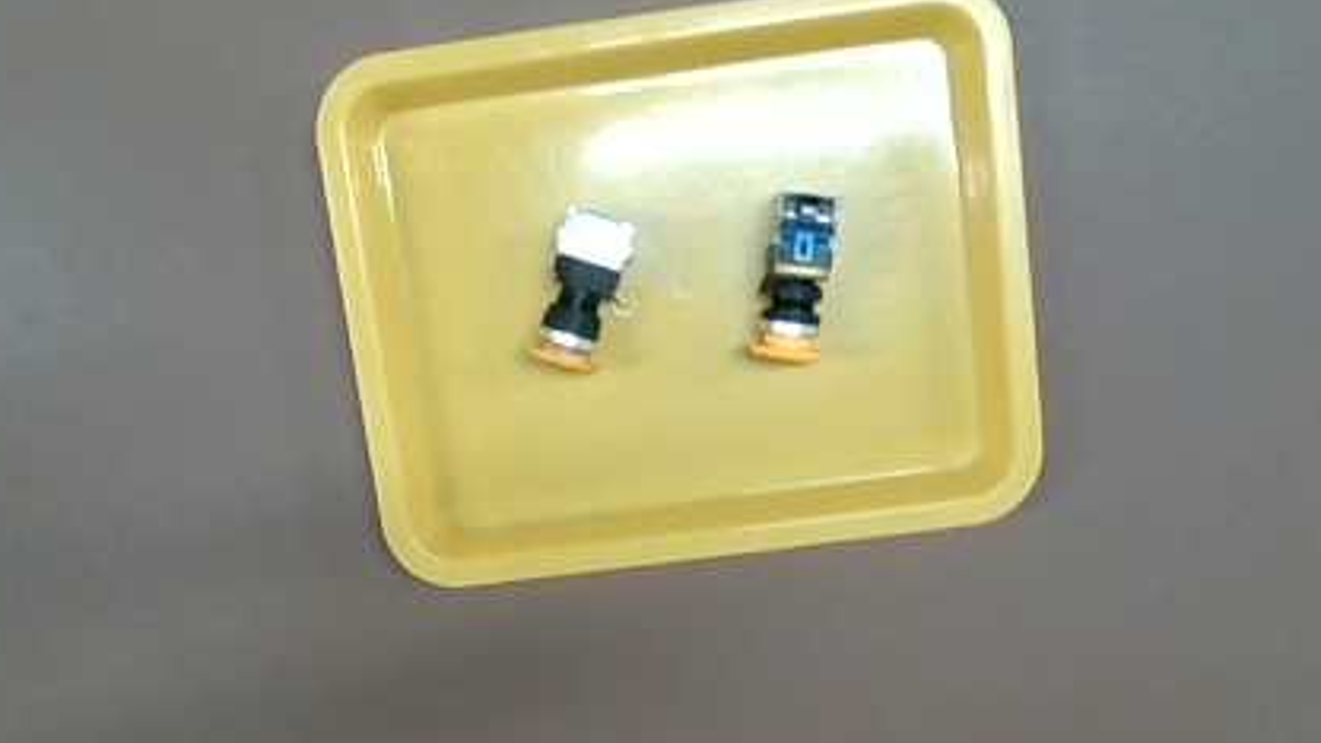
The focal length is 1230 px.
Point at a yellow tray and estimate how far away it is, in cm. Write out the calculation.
Location: (430, 525)
Opposite edges: (346, 334), (1026, 239)
Apparent span = √((1026 - 346)² + (334 - 239)²) = 687 px
Actual span ≈ 33.6 cm
Distance = focal length · actual span / apparent span = 1230 · 33.6 / 687 = 60.2 cm
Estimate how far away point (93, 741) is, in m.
0.688
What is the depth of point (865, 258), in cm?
62.1
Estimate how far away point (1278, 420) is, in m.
0.622
